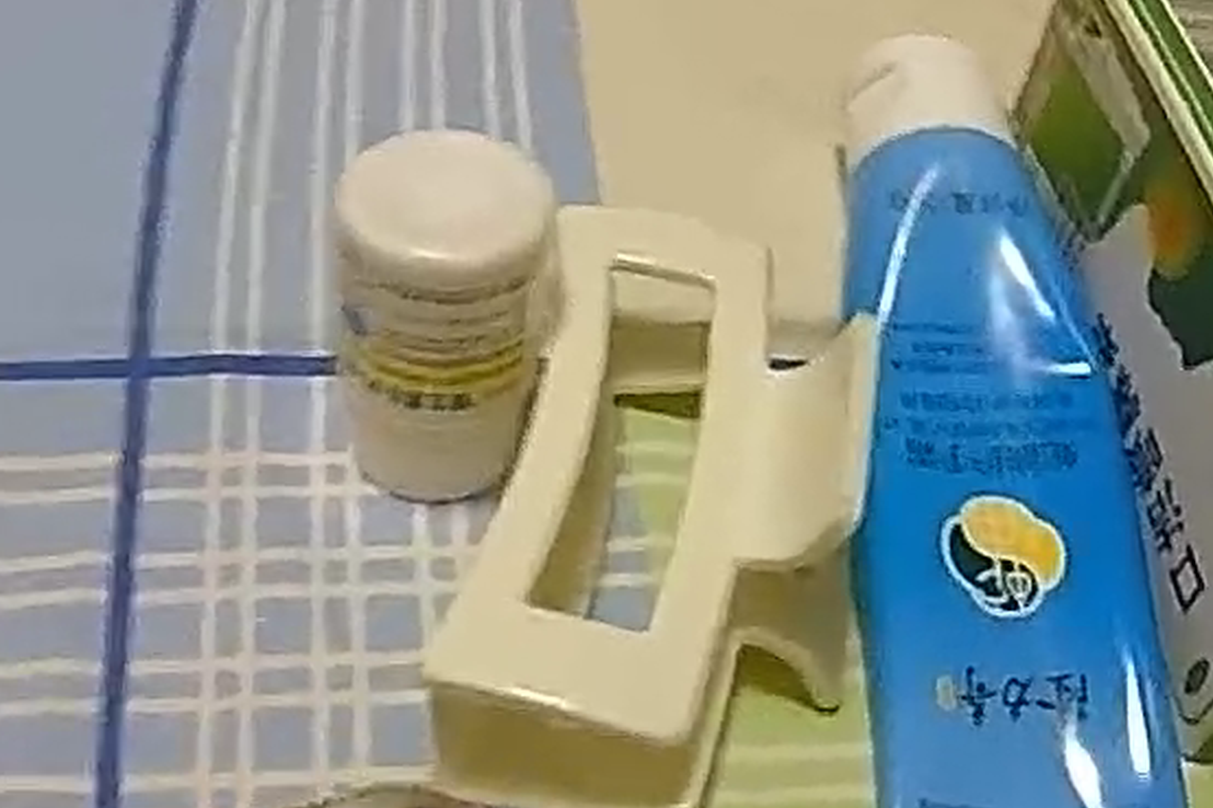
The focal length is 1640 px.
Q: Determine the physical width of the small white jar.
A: 0.03 meters
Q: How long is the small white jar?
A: 0.05 meters
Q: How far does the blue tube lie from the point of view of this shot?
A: 0.21 meters
